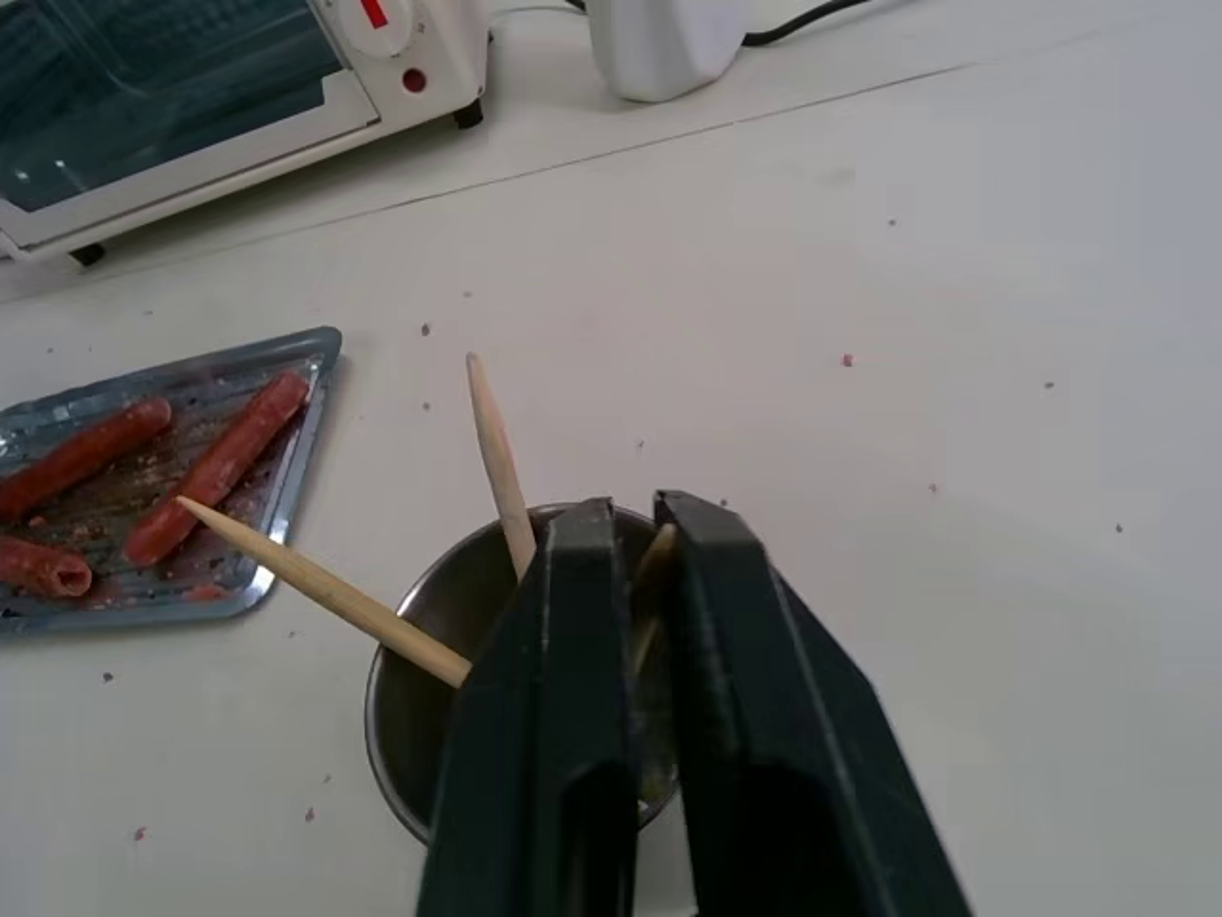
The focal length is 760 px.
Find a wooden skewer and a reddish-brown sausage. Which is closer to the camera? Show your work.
Wooden skewer: at (302, 574), depth ≈ 14.4 cm
Reddish-brown sausage: at (48, 572), depth ≈ 29.0 cm
Depths: 14.4 < 29.0
Closer to the camera: wooden skewer
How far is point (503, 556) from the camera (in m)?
0.162
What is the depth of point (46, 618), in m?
0.290
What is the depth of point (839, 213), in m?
0.304
